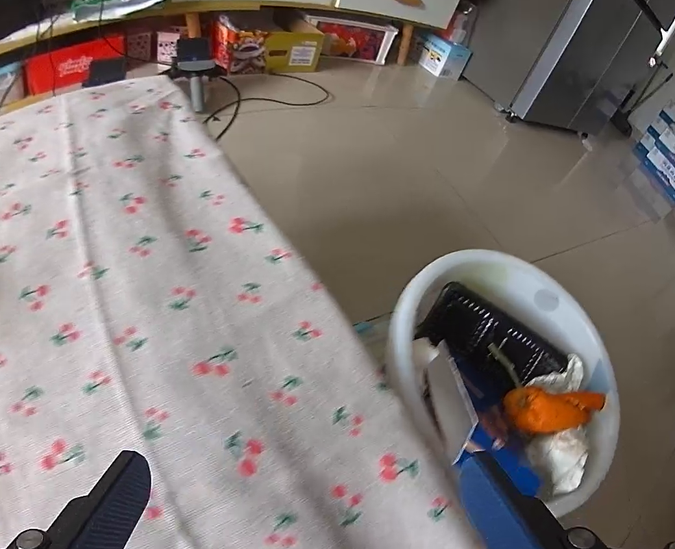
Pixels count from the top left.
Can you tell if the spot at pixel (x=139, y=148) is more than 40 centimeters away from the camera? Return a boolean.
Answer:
false
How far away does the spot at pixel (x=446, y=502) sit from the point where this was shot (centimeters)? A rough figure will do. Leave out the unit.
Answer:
15
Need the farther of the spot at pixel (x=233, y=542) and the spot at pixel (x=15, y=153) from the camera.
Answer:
spot at pixel (x=15, y=153)
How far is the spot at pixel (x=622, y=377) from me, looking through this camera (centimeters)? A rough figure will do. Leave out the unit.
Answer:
72
